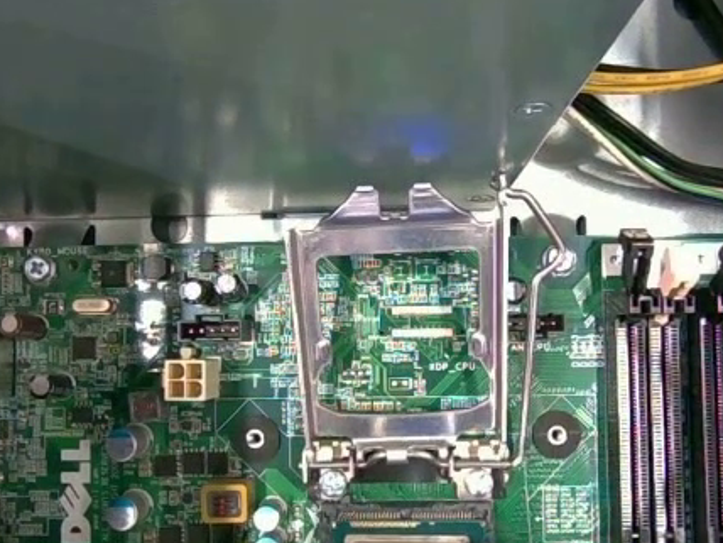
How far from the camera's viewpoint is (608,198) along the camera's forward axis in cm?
17.8

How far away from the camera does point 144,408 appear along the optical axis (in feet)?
0.537

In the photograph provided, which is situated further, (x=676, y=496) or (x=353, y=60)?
(x=676, y=496)

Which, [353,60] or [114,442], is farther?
[114,442]

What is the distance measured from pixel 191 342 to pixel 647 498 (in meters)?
0.120

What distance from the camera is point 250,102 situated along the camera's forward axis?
100 mm

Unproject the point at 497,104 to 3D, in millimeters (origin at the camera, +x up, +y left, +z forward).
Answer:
(25, -20, 102)

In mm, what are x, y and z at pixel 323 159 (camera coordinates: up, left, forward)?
(21, 7, 130)

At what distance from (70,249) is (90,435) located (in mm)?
48

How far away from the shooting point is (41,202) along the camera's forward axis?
6.38 inches

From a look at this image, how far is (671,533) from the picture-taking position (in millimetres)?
155

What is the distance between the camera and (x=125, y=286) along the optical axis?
17.3 centimetres

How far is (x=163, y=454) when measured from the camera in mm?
167

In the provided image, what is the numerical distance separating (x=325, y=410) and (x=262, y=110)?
8.3 cm

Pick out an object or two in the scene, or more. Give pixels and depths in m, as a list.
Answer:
- green motherboard [86,416]: 0.169 m

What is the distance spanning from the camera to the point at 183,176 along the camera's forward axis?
142mm

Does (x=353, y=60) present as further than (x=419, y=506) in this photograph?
No

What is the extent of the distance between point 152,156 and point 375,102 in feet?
0.159
